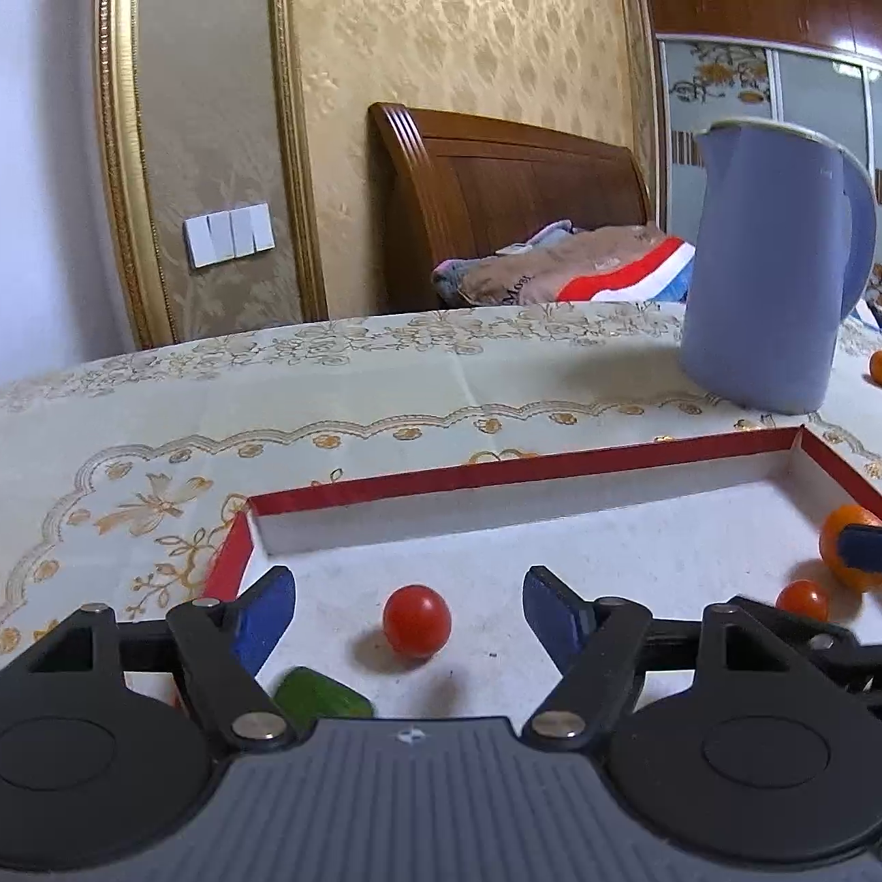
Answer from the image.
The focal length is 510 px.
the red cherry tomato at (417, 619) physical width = 0.026 m
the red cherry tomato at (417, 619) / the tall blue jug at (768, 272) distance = 0.354 m
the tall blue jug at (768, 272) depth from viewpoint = 0.299 m
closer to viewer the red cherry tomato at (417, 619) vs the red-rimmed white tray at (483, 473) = the red cherry tomato
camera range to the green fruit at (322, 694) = 0.142 m
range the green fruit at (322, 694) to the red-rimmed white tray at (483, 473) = 0.126 m
